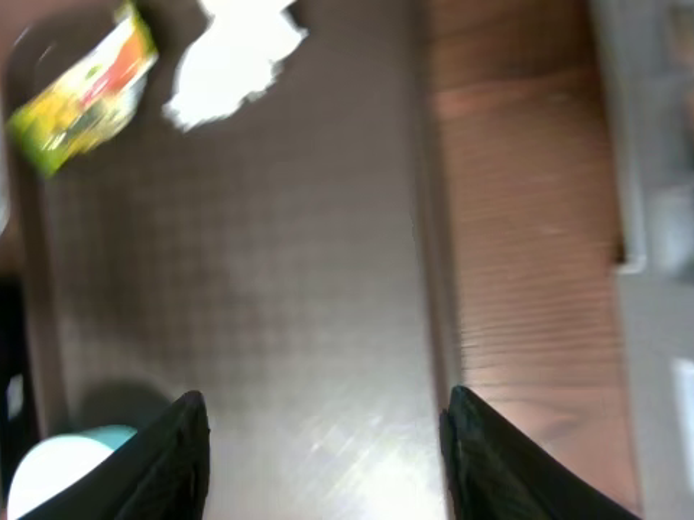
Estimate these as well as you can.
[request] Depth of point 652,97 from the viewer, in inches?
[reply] approximately 7.7in
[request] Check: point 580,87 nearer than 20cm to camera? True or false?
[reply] false
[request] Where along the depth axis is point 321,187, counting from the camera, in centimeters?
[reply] approximately 29.0cm
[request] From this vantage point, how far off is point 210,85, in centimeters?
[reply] approximately 29.1cm
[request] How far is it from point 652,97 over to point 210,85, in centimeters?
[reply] approximately 23.5cm
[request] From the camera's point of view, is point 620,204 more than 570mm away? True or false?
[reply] false
